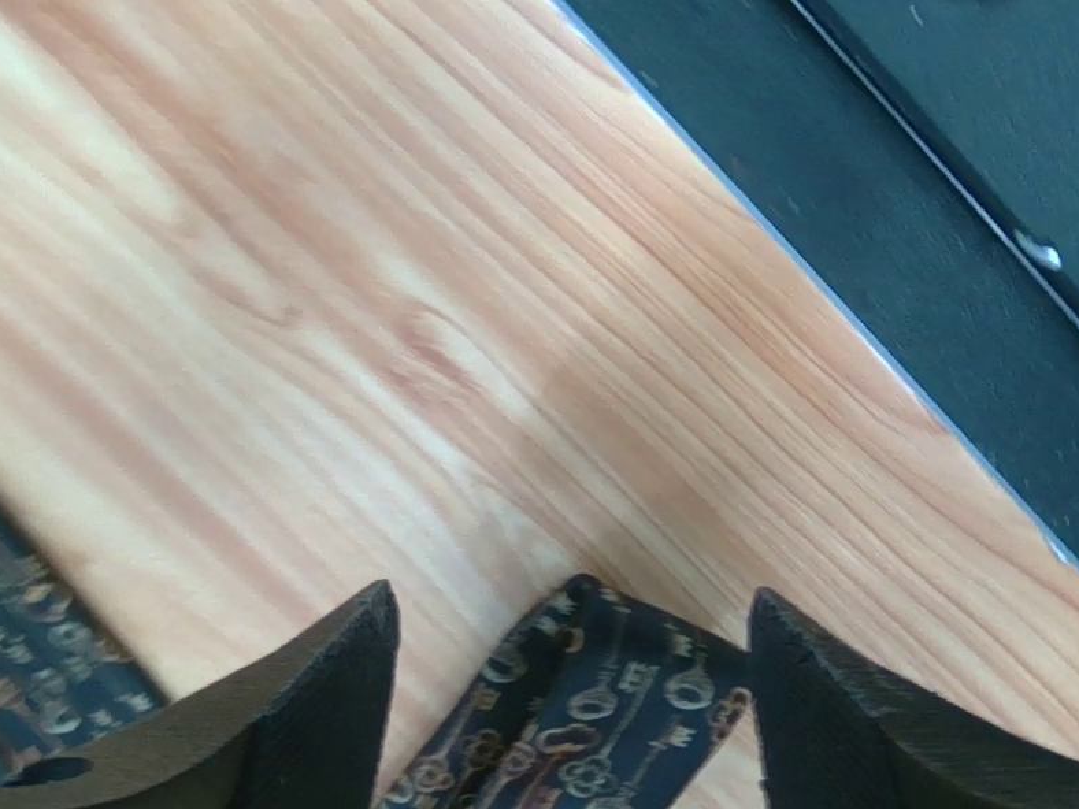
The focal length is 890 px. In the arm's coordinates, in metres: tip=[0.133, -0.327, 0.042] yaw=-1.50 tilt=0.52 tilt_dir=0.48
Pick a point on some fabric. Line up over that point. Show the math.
Fabric: pixel (599, 709)
Going straight down, the gripper lands at: (609, 536)
Gap right in the picture ≈ 0.003 m
Gap up in the picture ≈ -0.026 m
Picture right, in the arm's axes = (cos(yaw), sin(yaw)) = (cos(-1.50), sin(-1.50)) = (0.071, -0.997)
Picture up, in the arm's axes = (-sin(yaw), cos(yaw)) = (0.997, 0.071)
Move = gap right * picture right + gap up * picture up = 0.003 * (0.071, -0.997) + (-0.026) * (0.997, 0.071) = (-0.026, -0.005) m
New position = tip + move = (0.133, -0.327) + (-0.026, -0.005) = (0.107, -0.332) m
Distance to move = sqrt((-0.026)^2 + (-0.005)^2) = 0.026 m
Lined up to begin with (within 0.02 m)? 0.026 >= 0.02, so no
